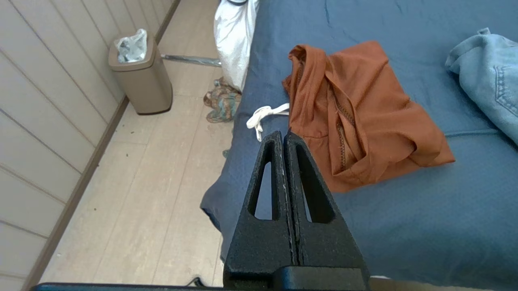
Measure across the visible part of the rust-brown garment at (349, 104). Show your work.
Physical size ≈ 26.3 cm
Edges: (312, 47), (396, 176)
Apparent size = √((396 - 312)² + (176 - 47)²) = 154 px
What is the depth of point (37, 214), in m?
0.917
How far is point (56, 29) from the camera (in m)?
0.869
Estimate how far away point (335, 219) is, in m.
0.085
